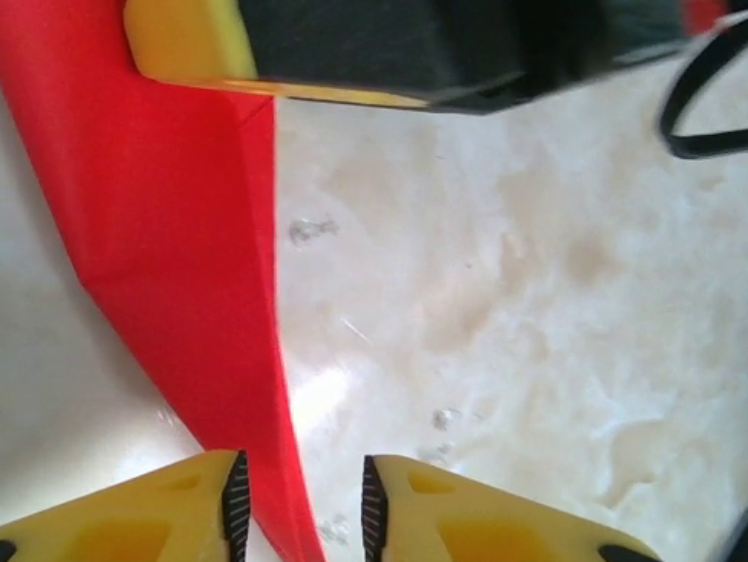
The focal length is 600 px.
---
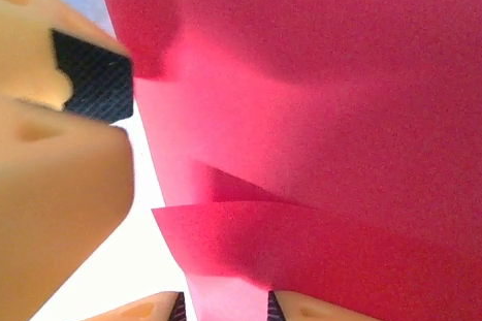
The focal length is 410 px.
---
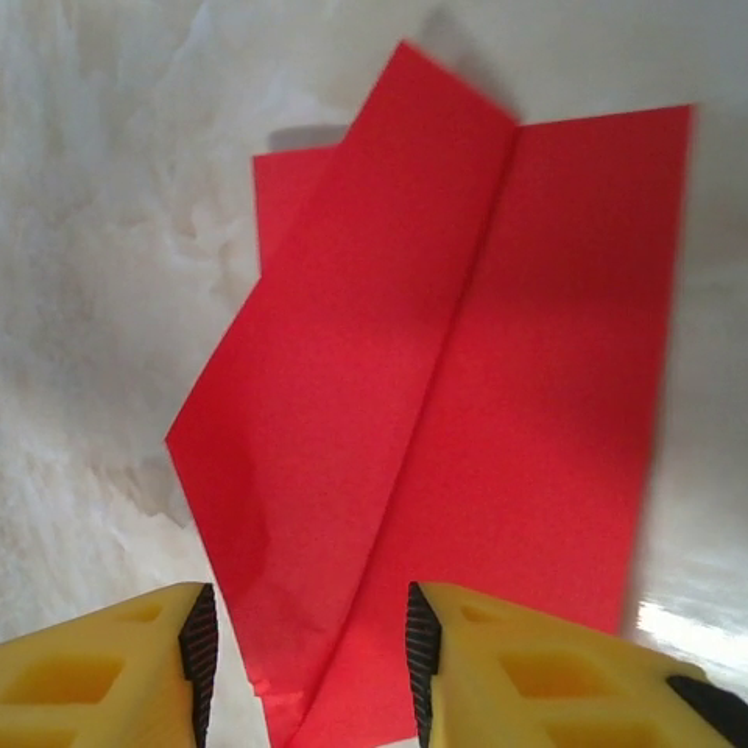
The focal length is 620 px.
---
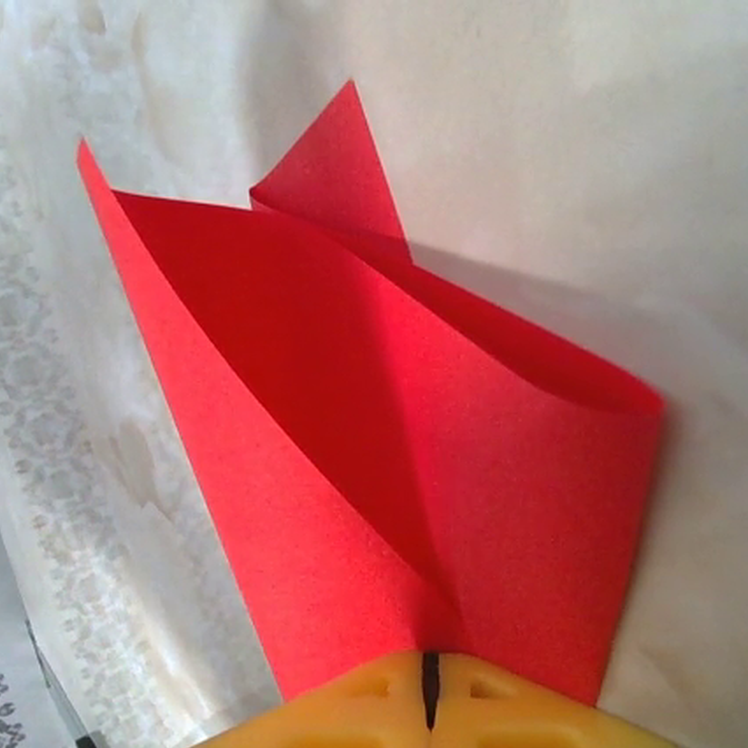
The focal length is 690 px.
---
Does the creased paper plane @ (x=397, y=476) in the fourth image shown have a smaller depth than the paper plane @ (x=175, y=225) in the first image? yes
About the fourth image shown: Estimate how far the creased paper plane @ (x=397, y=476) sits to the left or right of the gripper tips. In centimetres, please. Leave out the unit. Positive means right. -0.5
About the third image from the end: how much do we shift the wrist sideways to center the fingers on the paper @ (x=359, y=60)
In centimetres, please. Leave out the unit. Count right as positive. +1.9
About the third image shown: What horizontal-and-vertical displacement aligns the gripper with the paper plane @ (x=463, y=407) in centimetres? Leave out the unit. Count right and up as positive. (+3.3, +1.0)
